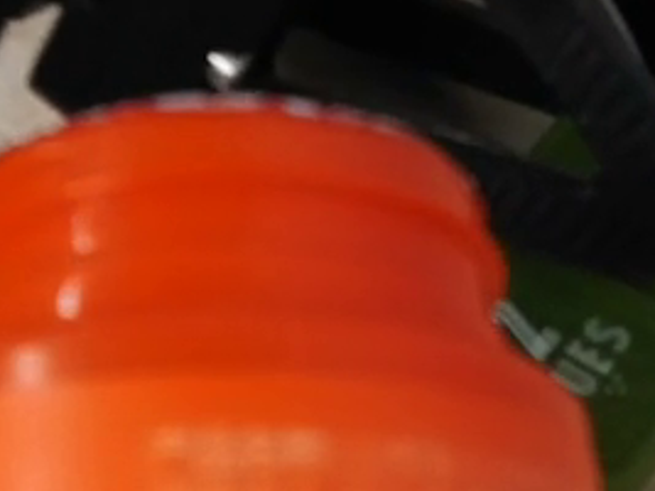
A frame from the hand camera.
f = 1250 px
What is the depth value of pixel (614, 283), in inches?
6.6 in
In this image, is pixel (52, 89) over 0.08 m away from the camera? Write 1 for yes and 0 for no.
1
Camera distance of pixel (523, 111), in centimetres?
21.7 cm
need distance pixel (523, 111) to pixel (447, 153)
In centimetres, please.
5.8 cm
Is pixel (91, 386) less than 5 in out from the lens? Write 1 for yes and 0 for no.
1
